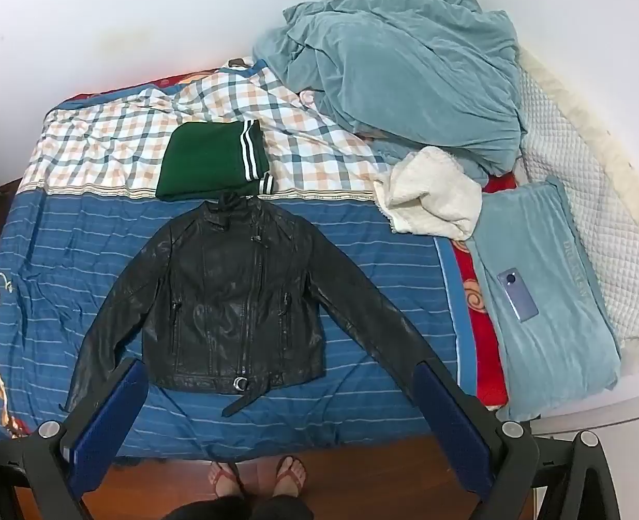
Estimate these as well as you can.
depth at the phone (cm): 77.2
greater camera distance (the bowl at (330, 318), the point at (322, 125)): Not in view.
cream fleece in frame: True.
